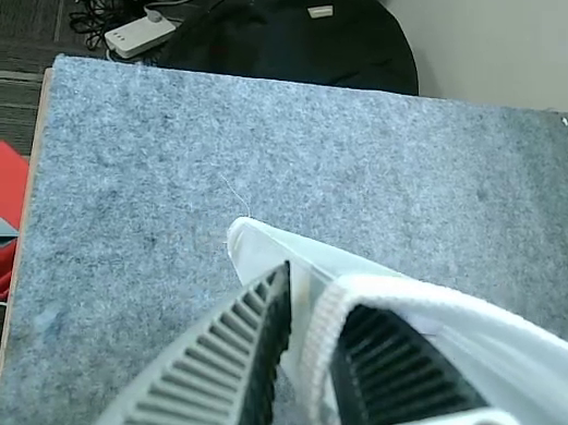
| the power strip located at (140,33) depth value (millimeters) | 1457 |
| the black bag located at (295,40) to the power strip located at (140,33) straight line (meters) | 0.803 |
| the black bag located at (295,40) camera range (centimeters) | 89.0 |
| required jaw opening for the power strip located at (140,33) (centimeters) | 9.3 |
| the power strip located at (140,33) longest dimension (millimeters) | 202 |
